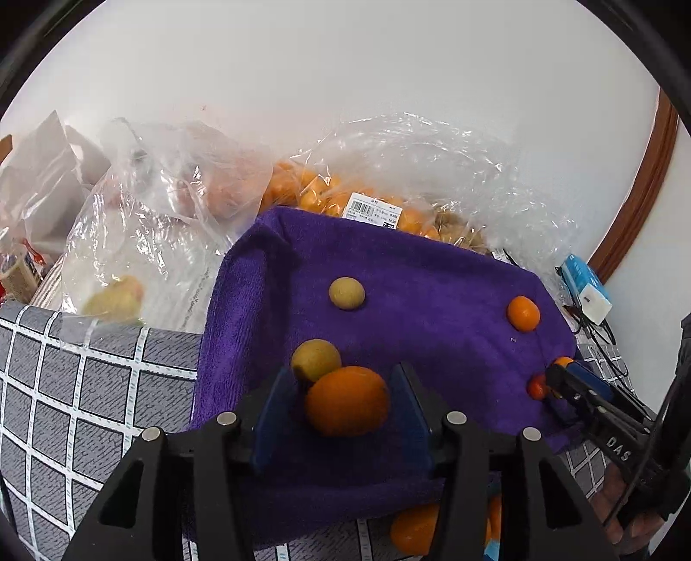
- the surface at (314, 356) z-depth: 13.6 centimetres.
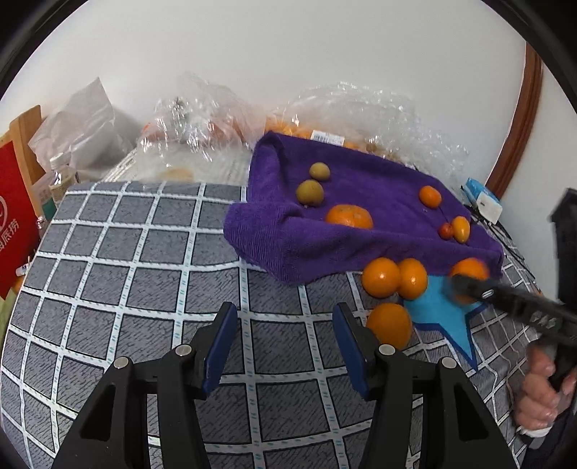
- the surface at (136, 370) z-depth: 6.2 centimetres.
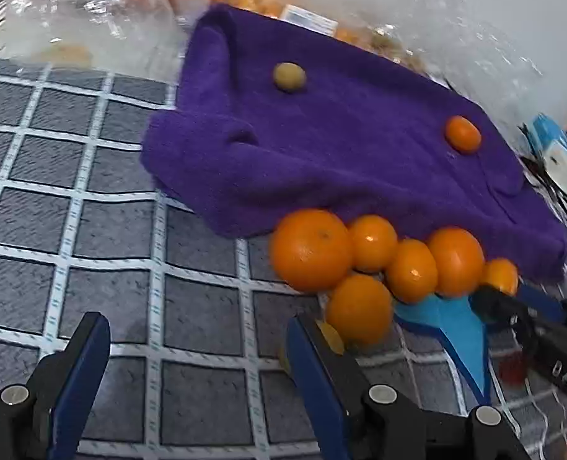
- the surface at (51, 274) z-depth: 13.8 centimetres.
